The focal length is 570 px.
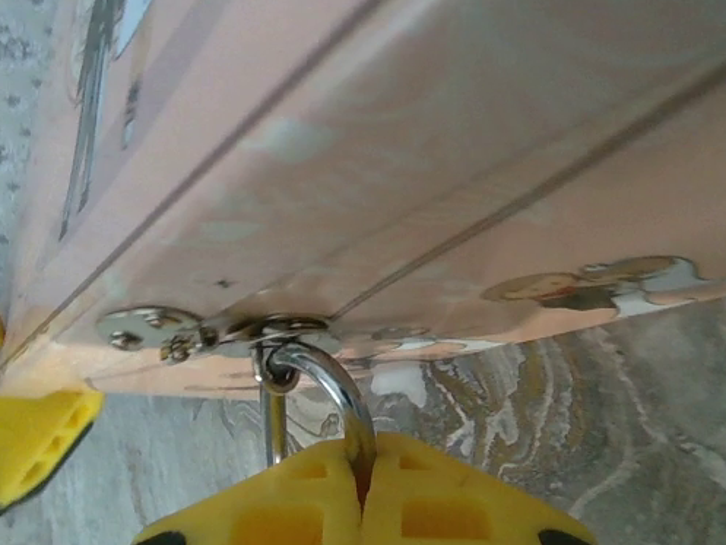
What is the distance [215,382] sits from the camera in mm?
126

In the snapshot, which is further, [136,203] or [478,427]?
[478,427]

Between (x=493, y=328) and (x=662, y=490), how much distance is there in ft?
0.124

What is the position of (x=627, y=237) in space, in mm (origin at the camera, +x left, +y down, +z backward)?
(-30, -4, -66)

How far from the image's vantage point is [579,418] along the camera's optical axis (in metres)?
0.109

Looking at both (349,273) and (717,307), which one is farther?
(717,307)

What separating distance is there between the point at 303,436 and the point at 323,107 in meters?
0.155

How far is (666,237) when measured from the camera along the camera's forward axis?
0.218 ft

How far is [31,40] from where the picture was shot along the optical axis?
59.7 centimetres

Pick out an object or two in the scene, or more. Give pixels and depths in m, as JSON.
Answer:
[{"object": "small metal hasp", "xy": [180, 329], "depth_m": 0.081}]

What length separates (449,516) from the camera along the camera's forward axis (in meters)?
0.073

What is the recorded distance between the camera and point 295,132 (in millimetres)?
43

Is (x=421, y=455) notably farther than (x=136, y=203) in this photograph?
Yes

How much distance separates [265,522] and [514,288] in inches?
1.80

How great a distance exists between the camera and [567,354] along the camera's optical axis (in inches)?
4.45

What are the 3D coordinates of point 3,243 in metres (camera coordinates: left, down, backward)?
(0.375, -0.031, -0.584)

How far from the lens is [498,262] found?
0.071 metres
